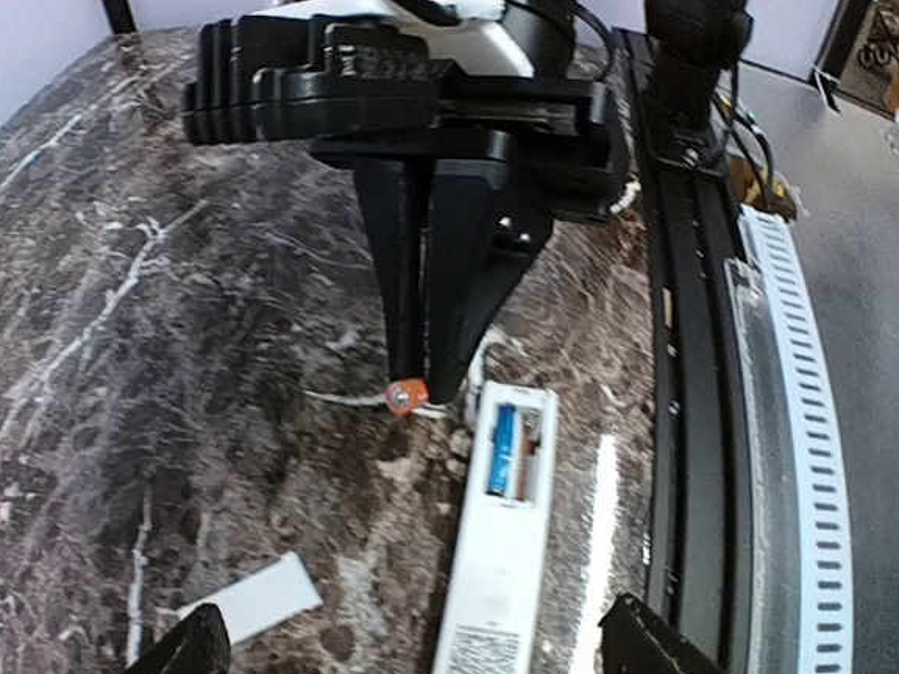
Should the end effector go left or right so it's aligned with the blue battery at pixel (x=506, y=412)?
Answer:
right
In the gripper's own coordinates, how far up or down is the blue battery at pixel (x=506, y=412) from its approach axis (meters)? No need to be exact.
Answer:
0.04 m down
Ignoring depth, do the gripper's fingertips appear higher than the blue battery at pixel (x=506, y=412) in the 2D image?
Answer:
no
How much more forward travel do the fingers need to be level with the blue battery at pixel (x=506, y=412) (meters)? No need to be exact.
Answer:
0.15 m
